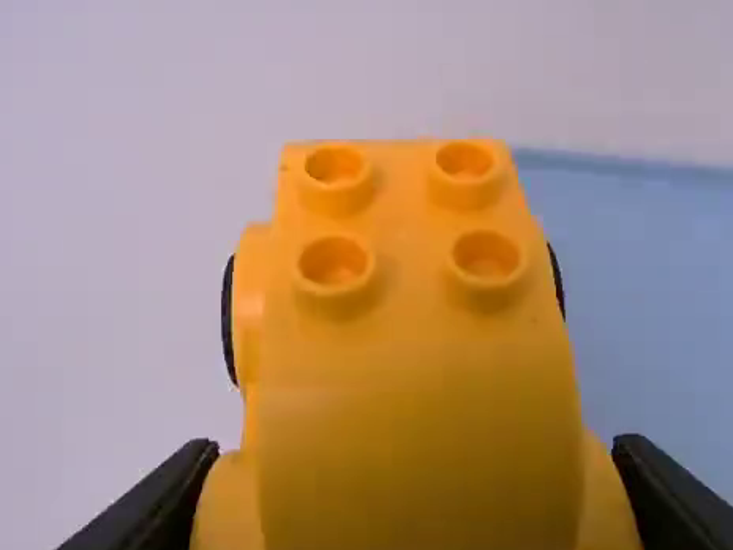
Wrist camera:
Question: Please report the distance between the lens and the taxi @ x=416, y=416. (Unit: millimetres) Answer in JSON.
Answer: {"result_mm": 63}

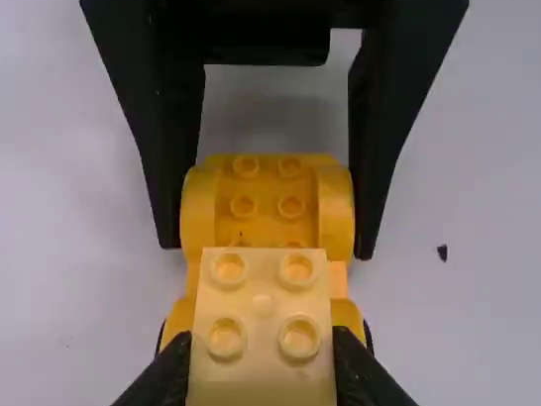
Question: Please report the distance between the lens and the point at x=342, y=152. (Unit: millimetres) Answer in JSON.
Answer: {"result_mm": 174}

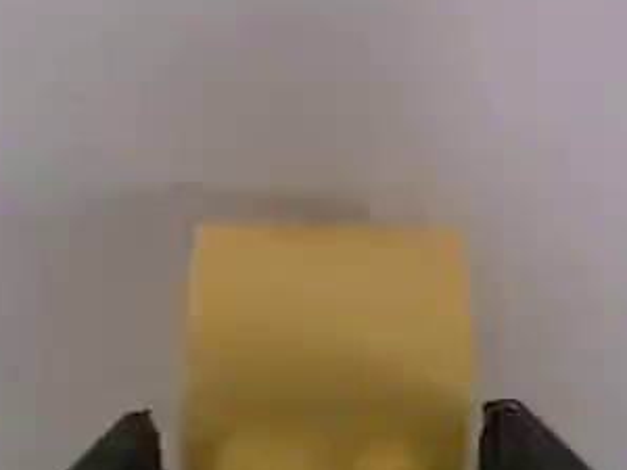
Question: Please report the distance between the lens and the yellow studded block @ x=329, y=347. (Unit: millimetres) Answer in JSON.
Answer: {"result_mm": 83}

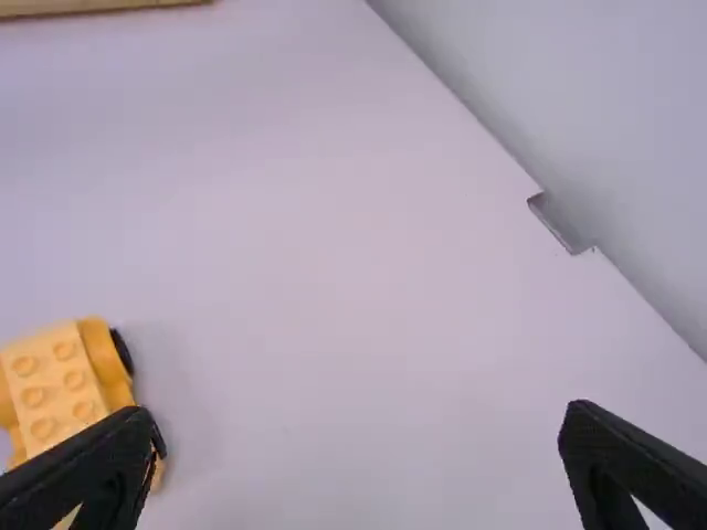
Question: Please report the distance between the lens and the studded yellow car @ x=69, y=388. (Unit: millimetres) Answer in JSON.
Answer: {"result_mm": 196}

